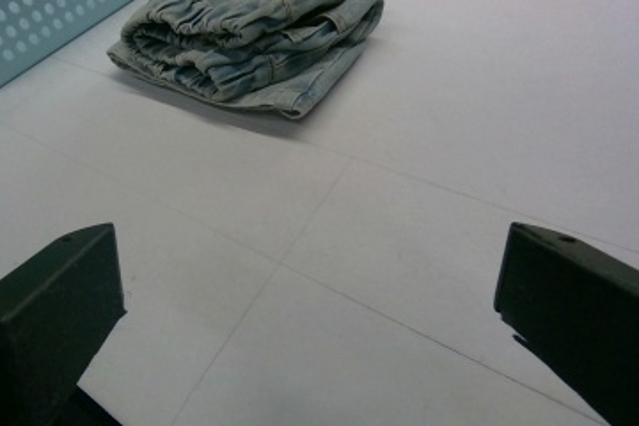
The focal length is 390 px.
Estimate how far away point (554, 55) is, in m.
0.293
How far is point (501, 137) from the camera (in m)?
0.253
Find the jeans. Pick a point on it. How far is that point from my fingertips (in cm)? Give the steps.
Where the fingertips would meet: pixel (301, 235), depth ≈ 11.2 cm
Jeans: pixel (247, 54), depth ≈ 27.7 cm
Ahead = object depth − fingertip depth = 27.7 − 11.2 = 16.5 cm
Right of the fingertips ≈ -2.6 cm
Down from the fingertips ≈ -12.1 cm
Total distance = √(ahead² + right² + down²) = √(16.5² + (-2.6)² + (-12.1)²) = 20.6 cm
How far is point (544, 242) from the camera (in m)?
0.080
